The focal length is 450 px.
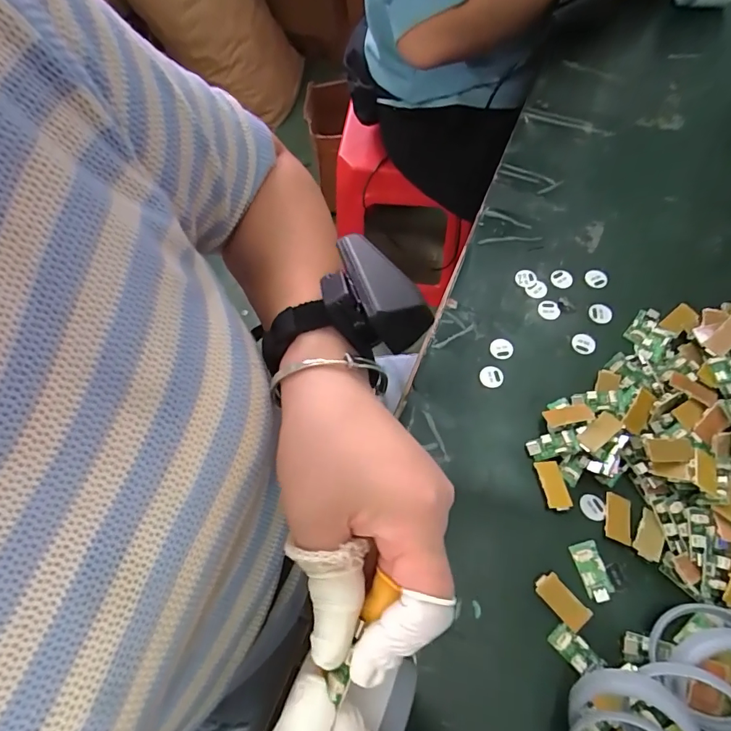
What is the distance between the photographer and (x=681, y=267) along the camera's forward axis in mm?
375

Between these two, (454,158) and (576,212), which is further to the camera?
(454,158)

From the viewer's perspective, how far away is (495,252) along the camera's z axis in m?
0.39

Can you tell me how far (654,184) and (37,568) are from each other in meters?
0.51

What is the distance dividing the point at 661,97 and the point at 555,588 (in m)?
0.56

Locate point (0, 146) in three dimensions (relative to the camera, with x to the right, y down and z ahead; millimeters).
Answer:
(-121, -73, 149)

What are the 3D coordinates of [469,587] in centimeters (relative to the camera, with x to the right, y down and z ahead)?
(6.4, 13.7, 27.6)

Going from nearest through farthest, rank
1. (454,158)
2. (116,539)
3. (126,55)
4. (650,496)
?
(116,539)
(126,55)
(650,496)
(454,158)

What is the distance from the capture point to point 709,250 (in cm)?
38.7

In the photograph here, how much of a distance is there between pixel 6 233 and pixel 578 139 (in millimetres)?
492

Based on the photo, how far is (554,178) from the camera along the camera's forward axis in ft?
1.40

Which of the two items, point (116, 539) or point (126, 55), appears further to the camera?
point (126, 55)

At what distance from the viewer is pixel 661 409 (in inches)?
12.13

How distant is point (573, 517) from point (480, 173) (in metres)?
0.76

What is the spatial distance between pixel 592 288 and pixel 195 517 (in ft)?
1.13

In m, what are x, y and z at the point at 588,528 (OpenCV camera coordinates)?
(0.139, 0.102, 0.280)

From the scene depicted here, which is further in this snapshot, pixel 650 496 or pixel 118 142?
pixel 650 496

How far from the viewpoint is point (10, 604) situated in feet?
0.50

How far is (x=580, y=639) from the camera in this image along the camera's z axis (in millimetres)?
260

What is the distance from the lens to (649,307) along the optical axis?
1.173ft

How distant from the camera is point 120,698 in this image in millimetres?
167

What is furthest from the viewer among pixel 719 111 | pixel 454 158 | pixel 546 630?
pixel 454 158

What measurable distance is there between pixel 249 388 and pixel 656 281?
1.113 feet
